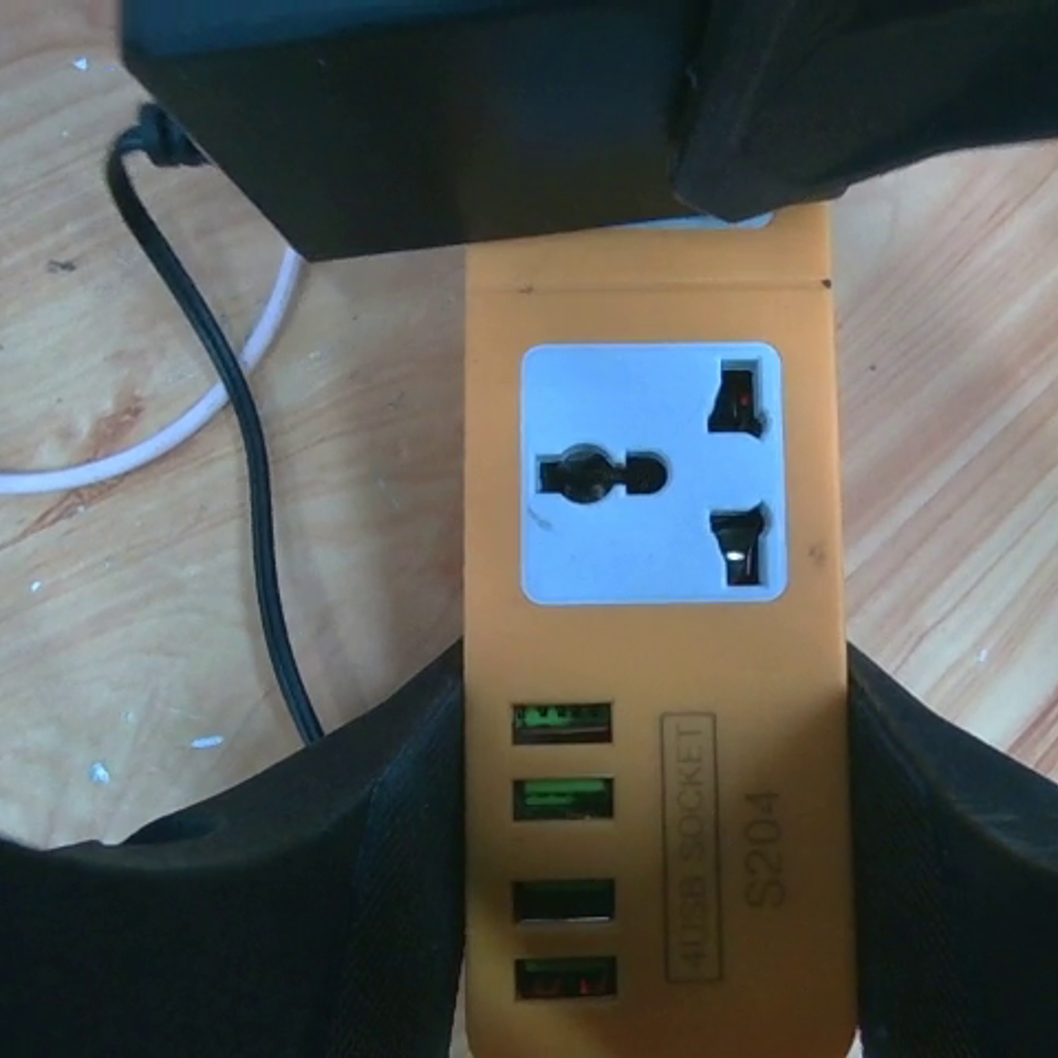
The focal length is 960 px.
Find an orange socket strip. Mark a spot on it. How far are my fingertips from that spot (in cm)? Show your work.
Where the fingertips would meet: at (662, 657), depth ≈ 14.9 cm
Orange socket strip: at (660, 860), depth ≈ 11.7 cm
Forward = object depth - fingertip depth = 11.7 - 14.9 = -3.2 cm
Right of the fingertips ≈ 0.0 cm
Down from the fingertips ≈ 2.1 cm
Straight-line distance = √(forward² + right² + down²) = √((-3.2)² + 0.0² + 2.1²) = 3.8 cm
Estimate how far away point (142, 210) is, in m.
0.145
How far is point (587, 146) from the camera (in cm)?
10.6
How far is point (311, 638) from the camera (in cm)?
14.5
